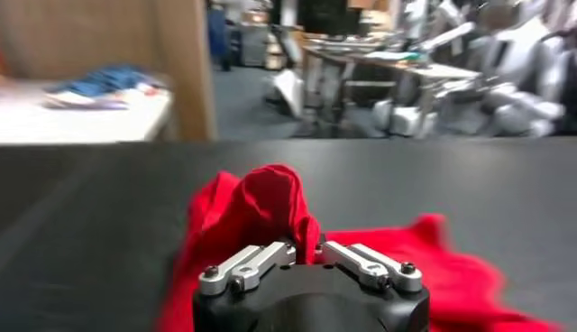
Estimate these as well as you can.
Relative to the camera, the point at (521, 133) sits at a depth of 179.2 cm.
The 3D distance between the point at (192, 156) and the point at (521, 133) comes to 203.3 cm.
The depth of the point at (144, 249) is 33.6 cm.
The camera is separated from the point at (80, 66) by 117.8 cm.
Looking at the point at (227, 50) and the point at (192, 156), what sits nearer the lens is the point at (192, 156).
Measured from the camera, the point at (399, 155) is 60.3 cm away.
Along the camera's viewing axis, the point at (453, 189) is 49.7 cm out.
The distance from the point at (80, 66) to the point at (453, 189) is 138.0 cm.
